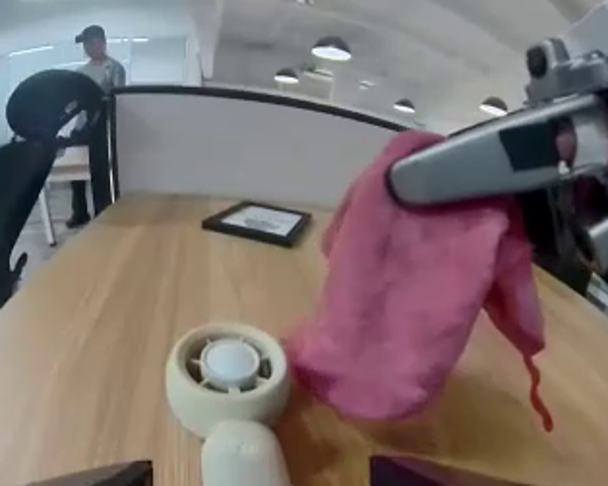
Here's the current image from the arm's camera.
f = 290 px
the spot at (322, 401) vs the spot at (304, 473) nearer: the spot at (304, 473)
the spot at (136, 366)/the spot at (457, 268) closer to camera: the spot at (457, 268)
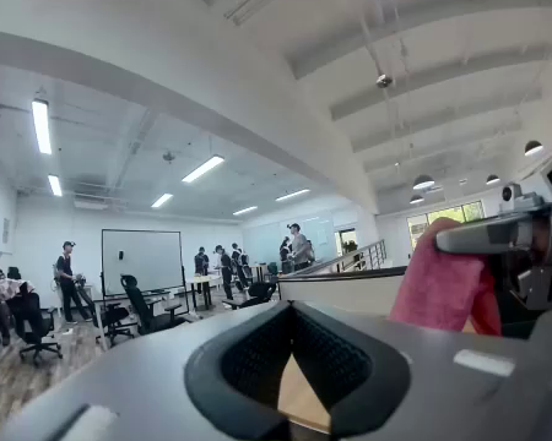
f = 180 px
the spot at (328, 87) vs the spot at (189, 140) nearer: the spot at (328, 87)
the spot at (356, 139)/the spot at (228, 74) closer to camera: the spot at (228, 74)
